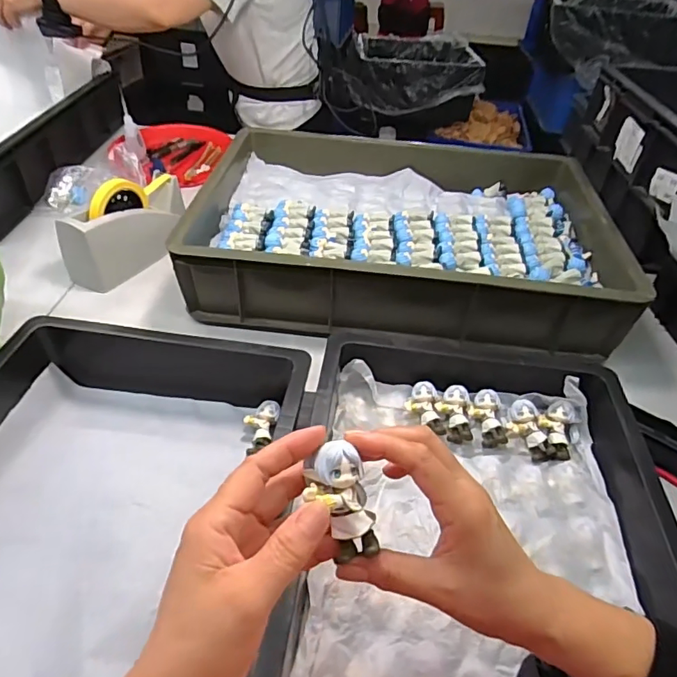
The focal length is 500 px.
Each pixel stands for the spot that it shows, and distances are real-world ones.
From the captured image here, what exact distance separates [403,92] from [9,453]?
65.75 inches

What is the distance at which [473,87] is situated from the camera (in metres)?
1.698

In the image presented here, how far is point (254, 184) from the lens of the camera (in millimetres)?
823

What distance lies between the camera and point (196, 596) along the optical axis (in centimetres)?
21.6

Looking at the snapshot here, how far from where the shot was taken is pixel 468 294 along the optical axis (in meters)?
0.602

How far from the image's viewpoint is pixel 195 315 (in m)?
0.661

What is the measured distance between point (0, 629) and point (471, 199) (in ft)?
2.592

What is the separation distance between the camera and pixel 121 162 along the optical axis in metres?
0.862

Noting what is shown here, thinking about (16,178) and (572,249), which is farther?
(16,178)

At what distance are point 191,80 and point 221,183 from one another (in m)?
1.563

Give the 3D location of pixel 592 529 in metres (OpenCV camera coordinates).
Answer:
(0.225, 0.169, 0.441)

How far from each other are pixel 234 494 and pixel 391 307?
17.43 inches

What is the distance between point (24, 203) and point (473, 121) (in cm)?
158.9

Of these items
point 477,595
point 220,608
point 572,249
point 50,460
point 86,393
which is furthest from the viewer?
point 572,249

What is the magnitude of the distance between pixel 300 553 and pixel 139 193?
25.06 inches

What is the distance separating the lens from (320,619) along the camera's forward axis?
373 millimetres

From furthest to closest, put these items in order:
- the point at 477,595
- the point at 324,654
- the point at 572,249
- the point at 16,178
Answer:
the point at 16,178
the point at 572,249
the point at 324,654
the point at 477,595

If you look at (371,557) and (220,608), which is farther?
(371,557)

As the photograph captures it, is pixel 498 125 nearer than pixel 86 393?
No

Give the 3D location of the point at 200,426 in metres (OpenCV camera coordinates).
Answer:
(-0.148, 0.094, 0.535)

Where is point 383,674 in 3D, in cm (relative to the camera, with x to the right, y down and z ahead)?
(3.2, 23.8, 35.3)

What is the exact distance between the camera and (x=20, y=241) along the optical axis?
0.764m

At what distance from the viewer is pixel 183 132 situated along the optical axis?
3.399 ft
